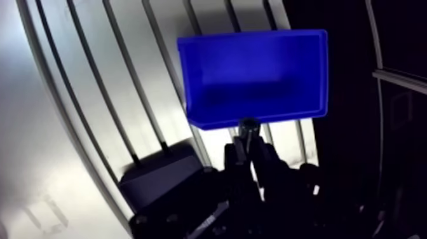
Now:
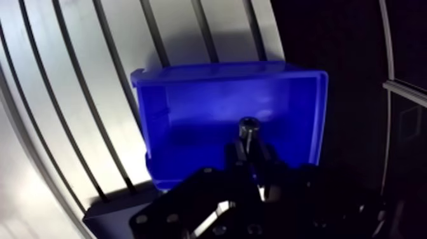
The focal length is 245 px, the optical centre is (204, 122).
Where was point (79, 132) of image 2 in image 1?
[118, 98]
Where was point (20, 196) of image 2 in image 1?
[48, 175]
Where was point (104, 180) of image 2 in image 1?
[140, 145]
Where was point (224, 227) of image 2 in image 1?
on the gripper
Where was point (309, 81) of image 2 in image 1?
[312, 39]
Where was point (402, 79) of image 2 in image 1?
[390, 67]
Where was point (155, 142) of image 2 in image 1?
[195, 95]
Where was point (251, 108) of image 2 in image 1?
[268, 67]
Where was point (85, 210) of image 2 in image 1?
[117, 180]
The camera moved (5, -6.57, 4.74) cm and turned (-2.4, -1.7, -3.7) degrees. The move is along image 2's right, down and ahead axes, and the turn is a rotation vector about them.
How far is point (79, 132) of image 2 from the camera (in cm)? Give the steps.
Match in image 1: (118, 98)
Lens distortion: too large to triangulate
Depth ≈ 27.6 cm
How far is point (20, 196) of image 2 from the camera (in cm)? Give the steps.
Match in image 1: (48, 175)
Lens distortion: too large to triangulate
Depth ≈ 30.7 cm
